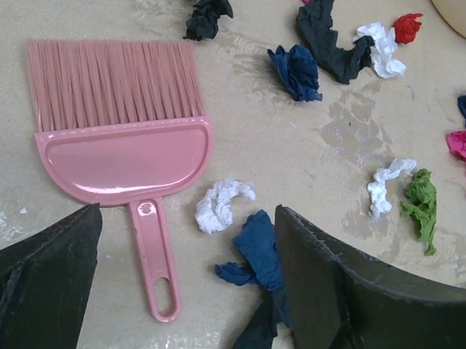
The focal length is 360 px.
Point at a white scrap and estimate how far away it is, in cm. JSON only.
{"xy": [222, 203], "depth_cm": 25.5}
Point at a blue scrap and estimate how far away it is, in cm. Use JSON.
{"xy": [260, 242], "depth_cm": 25.0}
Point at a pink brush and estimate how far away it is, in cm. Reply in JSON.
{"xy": [124, 151], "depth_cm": 24.3}
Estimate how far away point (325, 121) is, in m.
0.332
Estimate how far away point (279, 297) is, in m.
0.246
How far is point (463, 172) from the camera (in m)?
0.412
